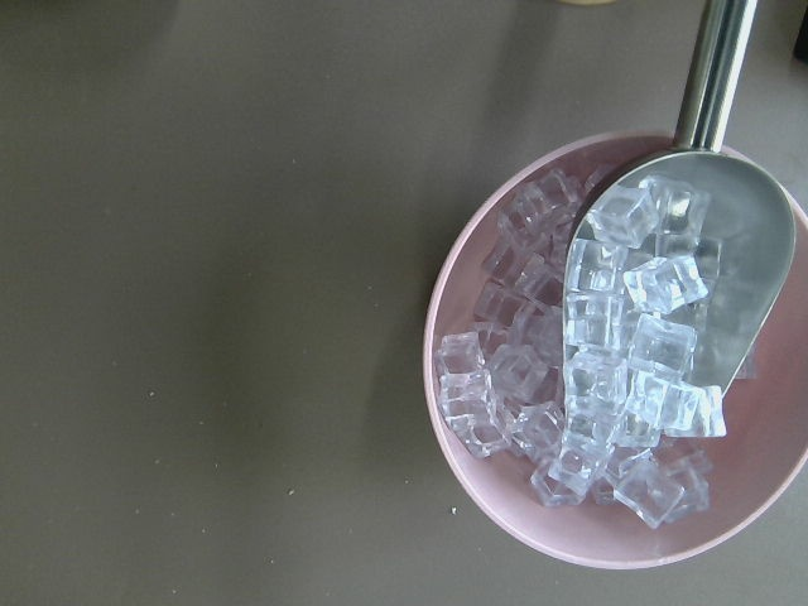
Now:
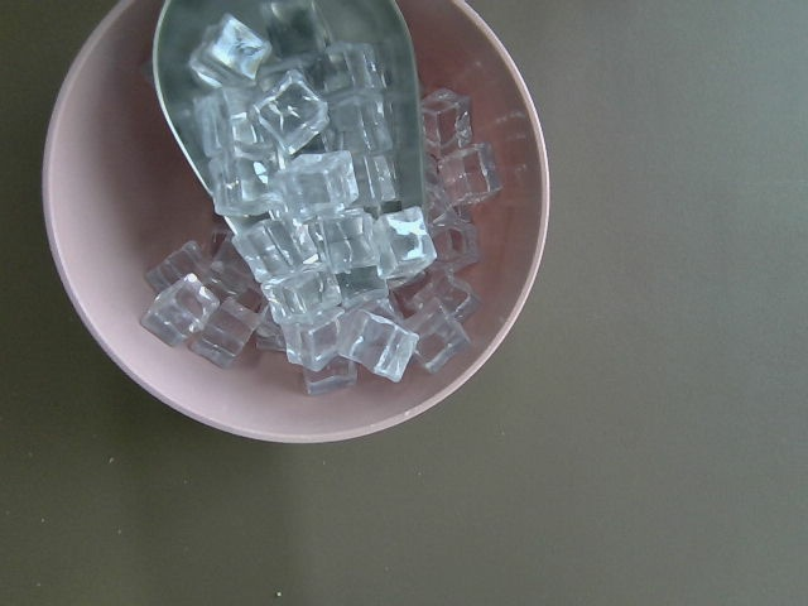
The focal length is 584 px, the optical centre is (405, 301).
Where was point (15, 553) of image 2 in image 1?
[164, 555]
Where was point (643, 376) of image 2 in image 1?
[763, 551]
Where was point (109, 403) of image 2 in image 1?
[310, 438]
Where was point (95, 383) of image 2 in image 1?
[304, 416]
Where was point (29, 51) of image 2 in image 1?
[360, 102]
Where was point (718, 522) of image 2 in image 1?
out of view
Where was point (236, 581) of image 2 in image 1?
out of view
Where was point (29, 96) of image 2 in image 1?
[345, 141]
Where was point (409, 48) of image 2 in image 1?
[782, 271]
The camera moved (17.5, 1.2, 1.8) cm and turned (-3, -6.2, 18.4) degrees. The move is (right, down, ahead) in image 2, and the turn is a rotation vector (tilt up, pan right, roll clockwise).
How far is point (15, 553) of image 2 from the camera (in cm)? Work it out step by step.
Same point in image 1: (164, 555)
Lens distortion: small
Corrected for the turn = (164, 555) rotated by (3, 6.2, -18.4) degrees = (320, 563)
Parallax in x = 320 - 15 = 305 px
Pixels from centre = 320 - 405 = -85 px
Depth = (focal length * move right - pixels from centre * move ahead) / parallax = (584 * 17.5 - (-85) * 1.8) / 305 = (10220 - (-153)) / 305 = 10373 / 305 = 34.0 cm
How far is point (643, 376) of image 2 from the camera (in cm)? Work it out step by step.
Same point in image 1: (763, 551)
Lens distortion: small
Corrected for the turn = (763, 551) rotated by (3, 6.2, -18.4) degrees = (911, 392)
Parallax in x = 911 - 643 = 268 px
Pixels from centre = 911 - 405 = 506 px
Depth = (focal length * move right - pixels from centre * move ahead) / parallax = (584 * 17.5 - 506 * 1.8) / 268 = (10220 - 910.8) / 268 = 9309.2 / 268 = 34.7 cm
